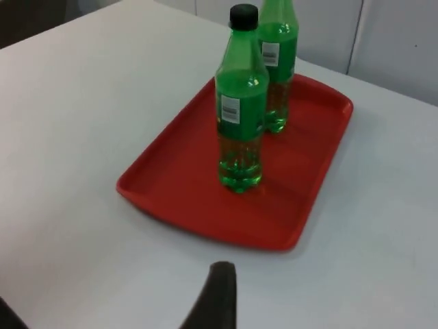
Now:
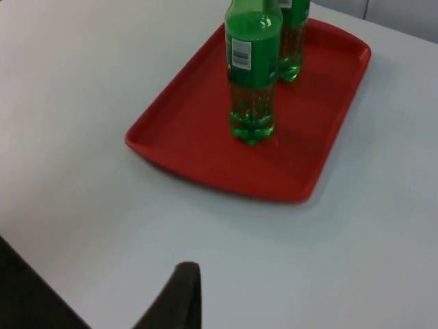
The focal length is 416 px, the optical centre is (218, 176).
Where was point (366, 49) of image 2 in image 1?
[349, 103]
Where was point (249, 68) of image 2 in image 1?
[238, 122]
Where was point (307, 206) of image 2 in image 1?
[293, 255]
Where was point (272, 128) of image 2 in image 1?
[259, 177]
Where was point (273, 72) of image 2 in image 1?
[260, 126]
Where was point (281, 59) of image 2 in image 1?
[268, 112]
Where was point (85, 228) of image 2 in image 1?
[73, 275]
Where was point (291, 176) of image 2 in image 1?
[277, 225]
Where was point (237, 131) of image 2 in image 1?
[225, 179]
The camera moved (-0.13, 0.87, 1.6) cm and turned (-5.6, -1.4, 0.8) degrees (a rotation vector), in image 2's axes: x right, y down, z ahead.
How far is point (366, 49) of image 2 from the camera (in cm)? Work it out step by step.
Same point in image 1: (349, 103)
Lens distortion: small
Corrected for the turn = (349, 103) rotated by (5.6, 1.4, -0.8) degrees = (362, 57)
Parallax in y = 57 - 49 = 8 px, too small to triangulate
Estimated depth ≈ 65.6 cm
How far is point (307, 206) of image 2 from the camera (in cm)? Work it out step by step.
Same point in image 1: (293, 255)
Lens distortion: small
Corrected for the turn = (293, 255) rotated by (5.6, 1.4, -0.8) degrees = (303, 213)
Parallax in y = 213 - 206 = 7 px, too small to triangulate
Estimated depth ≈ 48.0 cm
